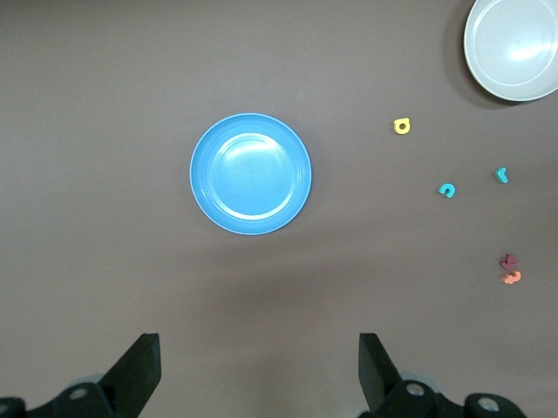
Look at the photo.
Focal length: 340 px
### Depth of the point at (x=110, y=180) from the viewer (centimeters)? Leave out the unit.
57

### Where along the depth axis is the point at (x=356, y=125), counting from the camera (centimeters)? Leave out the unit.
56

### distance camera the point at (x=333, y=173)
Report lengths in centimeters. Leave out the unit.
58

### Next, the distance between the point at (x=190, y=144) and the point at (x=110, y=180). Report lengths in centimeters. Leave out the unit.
15

